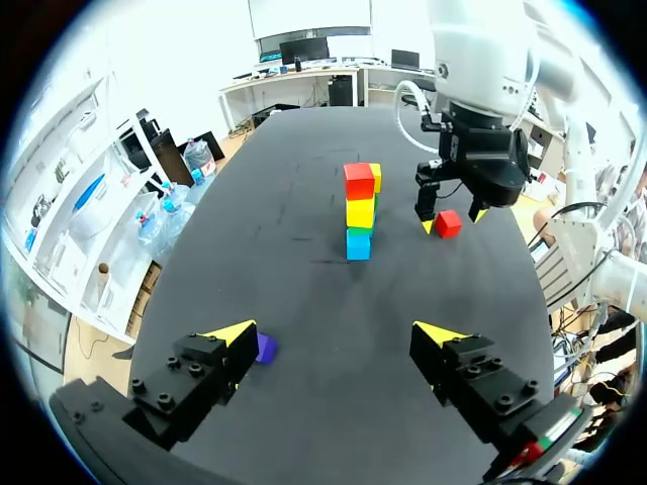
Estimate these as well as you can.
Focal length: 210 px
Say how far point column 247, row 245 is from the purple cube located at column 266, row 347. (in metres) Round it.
0.17 metres.
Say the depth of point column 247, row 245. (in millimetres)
320 millimetres.
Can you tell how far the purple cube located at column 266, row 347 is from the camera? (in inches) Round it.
8 inches.
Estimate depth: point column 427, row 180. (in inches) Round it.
9 inches.
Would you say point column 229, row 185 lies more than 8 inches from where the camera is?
Yes.
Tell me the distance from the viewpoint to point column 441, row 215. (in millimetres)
293 millimetres.
